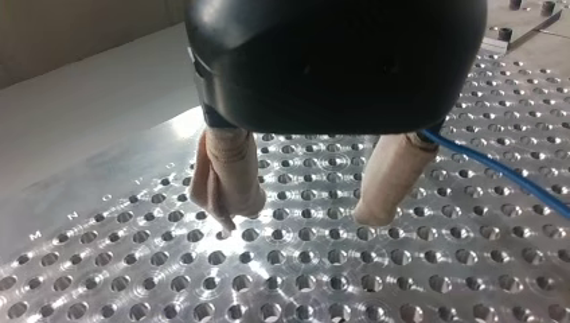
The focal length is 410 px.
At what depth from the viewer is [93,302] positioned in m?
0.18

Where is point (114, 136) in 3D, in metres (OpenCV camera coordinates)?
(-0.699, -0.150, 1.638)

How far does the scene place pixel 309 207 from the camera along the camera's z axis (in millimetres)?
216

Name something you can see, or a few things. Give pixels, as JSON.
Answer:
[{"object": "cable", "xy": [504, 170]}]

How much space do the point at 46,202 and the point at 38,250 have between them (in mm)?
39

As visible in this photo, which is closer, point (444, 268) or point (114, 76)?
point (444, 268)

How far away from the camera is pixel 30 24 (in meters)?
2.07

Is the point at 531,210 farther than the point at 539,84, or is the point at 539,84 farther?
the point at 539,84

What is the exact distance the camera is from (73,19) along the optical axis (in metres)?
2.19

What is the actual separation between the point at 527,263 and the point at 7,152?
1894mm

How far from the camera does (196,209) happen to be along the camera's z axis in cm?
22.3

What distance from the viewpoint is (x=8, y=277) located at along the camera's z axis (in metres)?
0.20

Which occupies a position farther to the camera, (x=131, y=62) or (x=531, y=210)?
(x=131, y=62)

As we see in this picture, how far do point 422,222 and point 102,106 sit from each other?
189.2 centimetres

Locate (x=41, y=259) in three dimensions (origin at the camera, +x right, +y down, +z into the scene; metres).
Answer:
(-0.125, 0.042, 0.205)

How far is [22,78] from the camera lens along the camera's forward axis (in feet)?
7.04

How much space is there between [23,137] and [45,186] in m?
1.74

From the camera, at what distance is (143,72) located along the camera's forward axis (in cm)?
208.1
